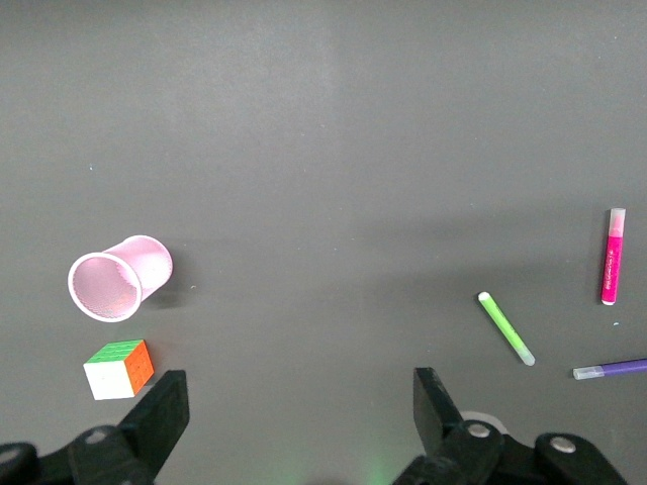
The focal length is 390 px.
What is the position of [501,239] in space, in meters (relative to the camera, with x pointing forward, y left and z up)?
(0.519, -0.233, 0.009)

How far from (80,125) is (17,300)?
29.4 centimetres

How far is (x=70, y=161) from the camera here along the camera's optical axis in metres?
0.526

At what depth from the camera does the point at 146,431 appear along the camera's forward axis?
0.117 meters

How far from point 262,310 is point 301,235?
12.8 centimetres

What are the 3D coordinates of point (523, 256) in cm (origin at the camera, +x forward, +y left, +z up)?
(52.2, -26.3, -1.3)

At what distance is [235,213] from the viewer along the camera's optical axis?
1.746 feet

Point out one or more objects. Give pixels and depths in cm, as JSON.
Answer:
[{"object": "colour cube", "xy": [119, 367], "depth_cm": 54.5}, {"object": "pink cup", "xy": [119, 283], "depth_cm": 53.3}]

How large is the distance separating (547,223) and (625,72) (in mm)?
192

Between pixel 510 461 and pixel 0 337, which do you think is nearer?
pixel 510 461

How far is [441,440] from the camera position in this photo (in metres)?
0.115

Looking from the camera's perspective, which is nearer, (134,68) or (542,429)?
(134,68)

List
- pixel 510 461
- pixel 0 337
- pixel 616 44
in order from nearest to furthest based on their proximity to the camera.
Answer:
1. pixel 510 461
2. pixel 616 44
3. pixel 0 337

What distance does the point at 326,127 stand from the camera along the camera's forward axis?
0.493 meters

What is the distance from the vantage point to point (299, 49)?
470mm

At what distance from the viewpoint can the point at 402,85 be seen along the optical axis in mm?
473

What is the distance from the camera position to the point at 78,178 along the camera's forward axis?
1.745ft

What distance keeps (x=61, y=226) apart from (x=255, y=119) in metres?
0.322
